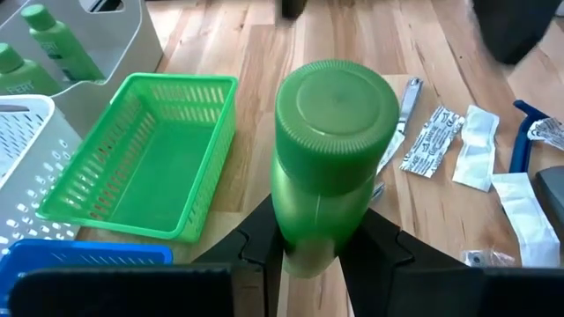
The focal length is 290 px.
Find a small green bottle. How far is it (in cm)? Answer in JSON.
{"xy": [26, 78], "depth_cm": 25.8}
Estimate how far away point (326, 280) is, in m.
0.208
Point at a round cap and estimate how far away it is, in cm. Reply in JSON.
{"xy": [337, 106], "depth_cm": 4.8}
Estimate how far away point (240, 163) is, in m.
0.277
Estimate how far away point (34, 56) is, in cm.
33.9
